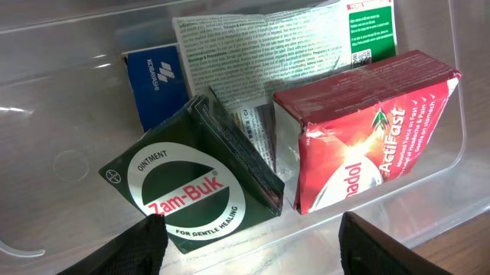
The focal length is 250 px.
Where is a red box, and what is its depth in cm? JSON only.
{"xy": [361, 115], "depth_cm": 10.7}
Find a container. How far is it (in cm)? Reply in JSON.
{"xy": [70, 125], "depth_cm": 15.8}
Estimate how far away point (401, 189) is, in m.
0.23
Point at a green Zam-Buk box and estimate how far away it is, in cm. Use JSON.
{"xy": [193, 176], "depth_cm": 10.3}
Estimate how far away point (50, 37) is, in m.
0.15
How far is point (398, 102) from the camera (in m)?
0.11
